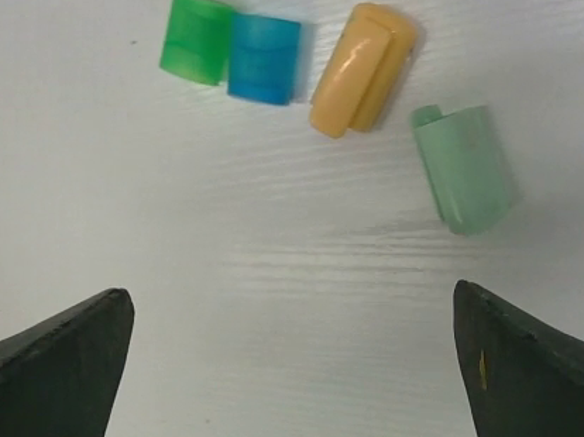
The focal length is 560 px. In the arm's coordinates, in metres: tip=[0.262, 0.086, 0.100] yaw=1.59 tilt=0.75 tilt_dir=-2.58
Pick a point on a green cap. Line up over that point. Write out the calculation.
Green cap: at (199, 30)
Spot straight below the gripper: (381, 232)
Gap right in the image ~ -0.068 m
Gap up in the image ~ 0.075 m
Image right, in the arm's axes = (cos(yaw), sin(yaw)) = (cos(1.59), sin(1.59)) = (-0.019, 1.000)
Image up, in the arm's axes = (-sin(yaw), cos(yaw)) = (-1.000, -0.019)
Move = gap right * image right + gap up * image up = -0.068 * (-0.019, 1.000) + 0.075 * (-1.000, -0.019) = (-0.074, -0.069) m
Goal = tip + move = (0.262, 0.086) + (-0.074, -0.069) = (0.188, 0.017) m
Distance to move = sqrt((-0.074)**2 + (-0.069)**2) = 0.101 m
Already lined up (within 0.02 m)? 0.101 >= 0.02, so no
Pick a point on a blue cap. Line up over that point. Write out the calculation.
Blue cap: at (265, 41)
Spot straight below the gripper: (381, 232)
Gap right in the image ~ -0.040 m
Gap up in the image ~ 0.070 m
Image right, in the arm's axes = (cos(yaw), sin(yaw)) = (cos(1.59), sin(1.59)) = (-0.019, 1.000)
Image up, in the arm's axes = (-sin(yaw), cos(yaw)) = (-1.000, -0.019)
Move = gap right * image right + gap up * image up = -0.040 * (-0.019, 1.000) + 0.070 * (-1.000, -0.019) = (-0.069, -0.041) m
Goal = tip + move = (0.262, 0.086) + (-0.069, -0.041) = (0.193, 0.045) m
Distance to move = sqrt((-0.069)**2 + (-0.041)**2) = 0.080 m
Already lined up (within 0.02 m)? 0.080 >= 0.02, so no
